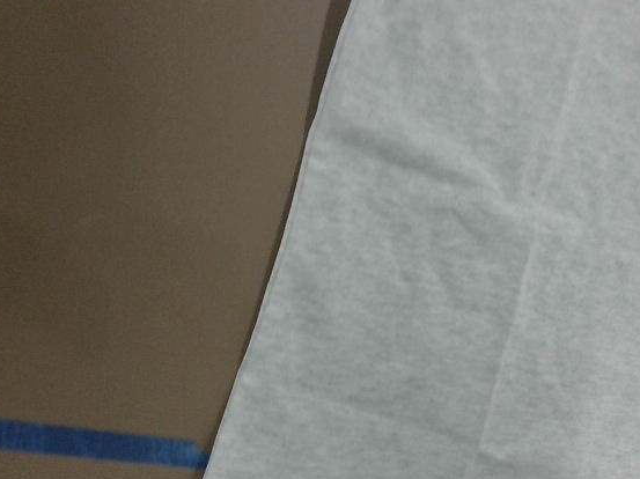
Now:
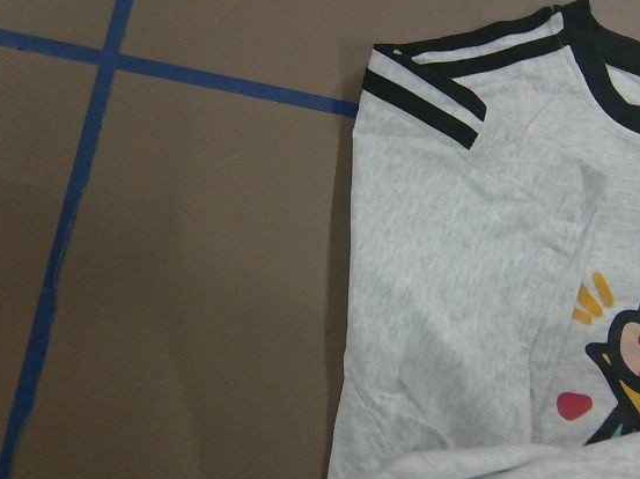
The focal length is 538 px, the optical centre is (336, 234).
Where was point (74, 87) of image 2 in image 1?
out of view
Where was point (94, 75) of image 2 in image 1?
out of view
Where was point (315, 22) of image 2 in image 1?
out of view
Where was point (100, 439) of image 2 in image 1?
out of view
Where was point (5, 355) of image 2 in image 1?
out of view
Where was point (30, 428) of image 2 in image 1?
out of view
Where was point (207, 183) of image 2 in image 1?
out of view
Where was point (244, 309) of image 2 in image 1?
out of view
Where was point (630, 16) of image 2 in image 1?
out of view
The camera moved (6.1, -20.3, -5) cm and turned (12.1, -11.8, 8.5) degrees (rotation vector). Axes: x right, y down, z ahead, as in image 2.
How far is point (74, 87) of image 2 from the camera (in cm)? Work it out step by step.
Same point in image 1: out of view, so can't triangulate
Depth by eye ≈ 30.7 cm
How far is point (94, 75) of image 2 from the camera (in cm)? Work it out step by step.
Same point in image 1: out of view, so can't triangulate
Depth by eye ≈ 31.0 cm
